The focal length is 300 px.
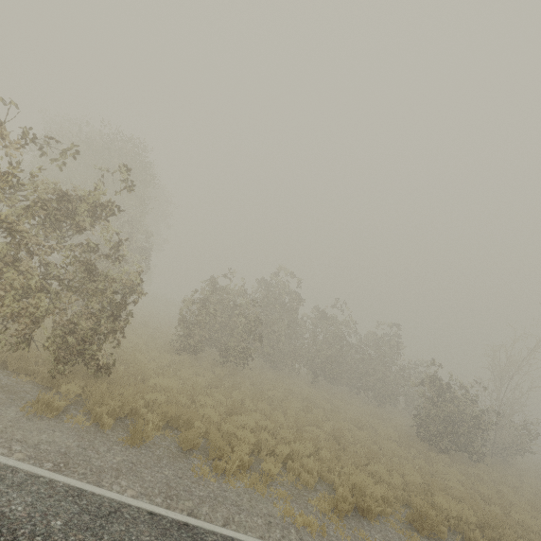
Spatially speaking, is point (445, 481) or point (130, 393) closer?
point (130, 393)

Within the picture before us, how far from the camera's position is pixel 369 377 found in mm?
25568

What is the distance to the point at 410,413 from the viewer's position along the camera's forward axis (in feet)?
87.5

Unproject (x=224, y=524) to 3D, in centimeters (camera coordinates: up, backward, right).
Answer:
(-451, -546, -82)

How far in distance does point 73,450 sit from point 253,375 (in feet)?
41.9

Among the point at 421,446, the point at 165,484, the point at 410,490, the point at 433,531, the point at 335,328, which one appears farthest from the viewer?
the point at 335,328

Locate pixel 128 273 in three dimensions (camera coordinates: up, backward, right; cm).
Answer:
(-17, -1510, -718)

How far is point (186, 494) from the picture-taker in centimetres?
591

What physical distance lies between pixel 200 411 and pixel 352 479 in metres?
4.68

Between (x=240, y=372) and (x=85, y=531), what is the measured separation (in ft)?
48.6

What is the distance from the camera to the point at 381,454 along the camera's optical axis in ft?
41.2

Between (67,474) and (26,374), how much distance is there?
4709 mm

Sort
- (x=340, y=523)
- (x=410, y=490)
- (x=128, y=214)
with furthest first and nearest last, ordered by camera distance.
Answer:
(x=128, y=214), (x=410, y=490), (x=340, y=523)

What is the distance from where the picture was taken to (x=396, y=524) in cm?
798

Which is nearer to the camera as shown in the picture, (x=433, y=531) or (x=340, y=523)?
(x=340, y=523)

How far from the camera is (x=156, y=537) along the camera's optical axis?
4.41m

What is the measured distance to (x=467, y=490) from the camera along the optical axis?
12596 millimetres

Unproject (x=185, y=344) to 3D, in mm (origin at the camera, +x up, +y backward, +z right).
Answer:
(-4007, -16315, -4578)

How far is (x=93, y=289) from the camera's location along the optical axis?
8.16 meters

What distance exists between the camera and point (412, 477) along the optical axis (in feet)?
35.6

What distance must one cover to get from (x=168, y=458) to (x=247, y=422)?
3710mm
